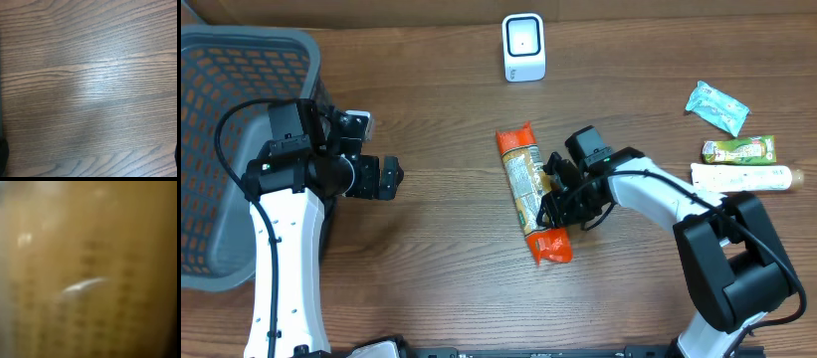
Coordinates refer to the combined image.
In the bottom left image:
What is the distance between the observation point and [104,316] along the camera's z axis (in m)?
0.074

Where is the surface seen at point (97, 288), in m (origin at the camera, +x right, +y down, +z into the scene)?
(0.002, 0.003, 0.072)

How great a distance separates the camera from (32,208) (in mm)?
67

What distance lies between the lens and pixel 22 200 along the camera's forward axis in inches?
2.64

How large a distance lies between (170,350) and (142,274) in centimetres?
3.1

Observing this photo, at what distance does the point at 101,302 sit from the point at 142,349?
0.015 metres

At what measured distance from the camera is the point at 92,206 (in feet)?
0.215

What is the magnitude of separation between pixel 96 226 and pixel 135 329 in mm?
23

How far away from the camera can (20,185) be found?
6.6 centimetres

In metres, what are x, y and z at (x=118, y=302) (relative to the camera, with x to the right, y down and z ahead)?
(0.005, 0.006, 0.074)

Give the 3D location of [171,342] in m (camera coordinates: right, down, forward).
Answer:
(0.019, 0.017, 0.096)

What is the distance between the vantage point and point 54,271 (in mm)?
70

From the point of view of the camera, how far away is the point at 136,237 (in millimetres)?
70

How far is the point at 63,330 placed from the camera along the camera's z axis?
2.92 inches

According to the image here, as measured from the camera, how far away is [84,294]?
0.235 feet
